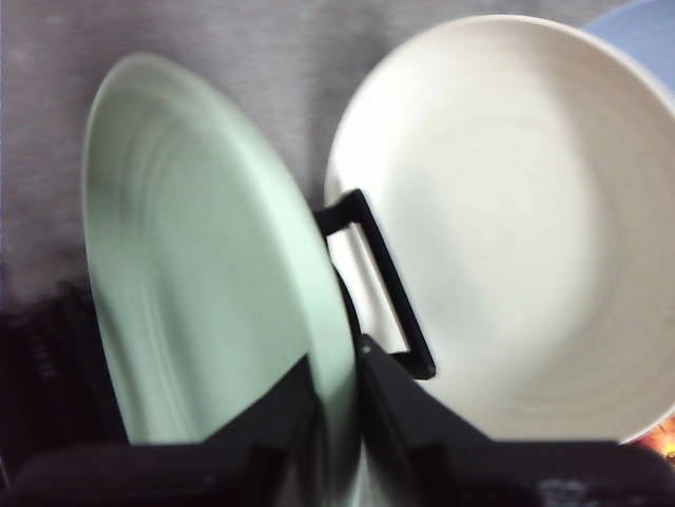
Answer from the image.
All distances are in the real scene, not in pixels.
the point at 611,245 / the point at 7,410 distance: 10.3 in
depth at the point at 611,245: 7.8 in
camera depth of the point at 484,32: 7.9 in
dist the point at 484,32 to the point at 399,300: 5.1 in
the point at 431,246 / the point at 143,305 distance: 6.0 in
camera distance difference the point at 431,246 vs the point at 7,410: 2.5 in
depth gap the point at 399,300 vs the point at 158,260: 1.7 in
